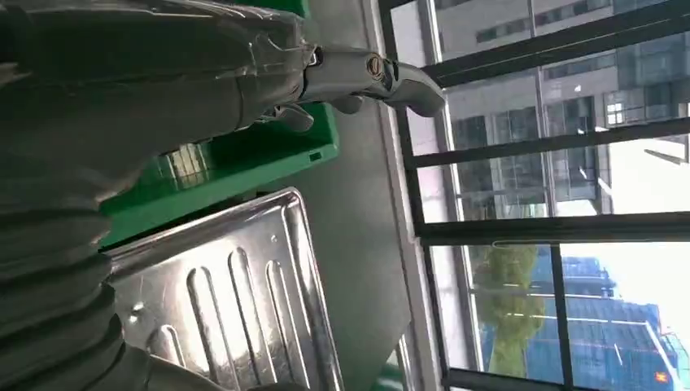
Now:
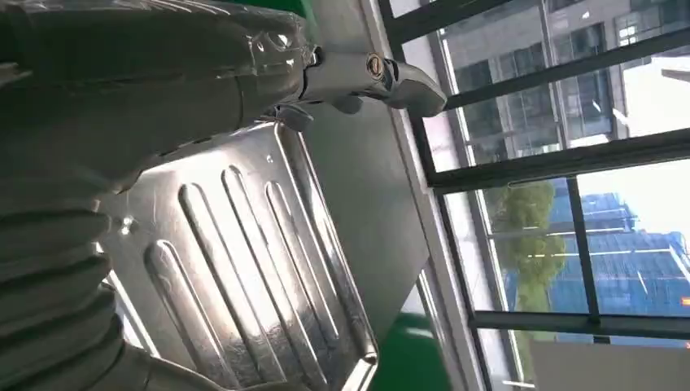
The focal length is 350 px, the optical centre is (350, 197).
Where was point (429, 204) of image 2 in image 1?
[414, 253]
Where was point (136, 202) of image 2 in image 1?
[148, 289]
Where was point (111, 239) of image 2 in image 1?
[120, 328]
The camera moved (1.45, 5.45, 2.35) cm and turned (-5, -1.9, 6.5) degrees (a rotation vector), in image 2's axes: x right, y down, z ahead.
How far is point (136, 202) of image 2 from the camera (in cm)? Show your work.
Match in image 1: (148, 289)
Lens distortion: small
Corrected for the turn = (148, 289) rotated by (5, 1.9, -6.5) degrees = (177, 276)
Shift in y = 276 - 202 = 74 px
Pixels from centre = 276 - 197 = 79 px
Depth = (focal length * move down - pixels from centre * move ahead) / shift = (350 * 5.45 - 79 * 2.35) / 74 = (1907.5 - 185.65) / 74 = 1721.85 / 74 = 23.3 cm
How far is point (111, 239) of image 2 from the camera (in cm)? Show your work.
Match in image 1: (120, 328)
Lens distortion: small
Corrected for the turn = (120, 328) rotated by (5, 1.9, -6.5) degrees = (157, 315)
Shift in y = 315 - 239 = 76 px
Pixels from centre = 315 - 197 = 118 px
Depth = (focal length * move down - pixels from centre * move ahead) / shift = (350 * 5.45 - 118 * 2.35) / 76 = (1907.5 - 277.3) / 76 = 1630.2 / 76 = 21.4 cm
